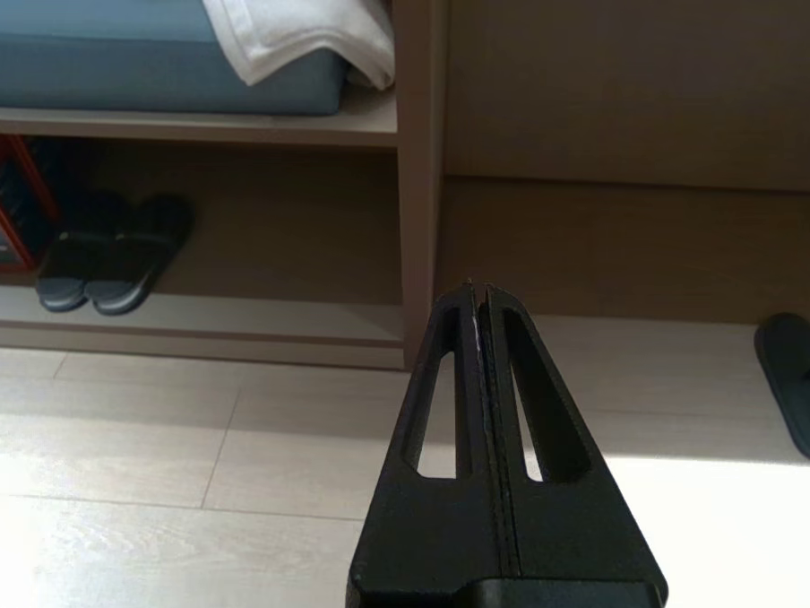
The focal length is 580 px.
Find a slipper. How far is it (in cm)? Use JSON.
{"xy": [151, 236], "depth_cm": 100.6}
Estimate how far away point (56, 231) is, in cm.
103.4
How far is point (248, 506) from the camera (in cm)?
82.4
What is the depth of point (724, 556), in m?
0.776
